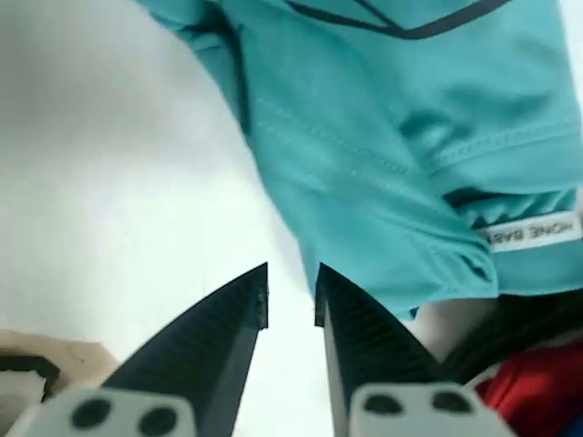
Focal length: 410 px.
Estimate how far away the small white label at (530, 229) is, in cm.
15.6
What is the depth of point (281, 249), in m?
0.19
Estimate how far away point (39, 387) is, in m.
0.23
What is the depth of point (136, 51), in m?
0.15
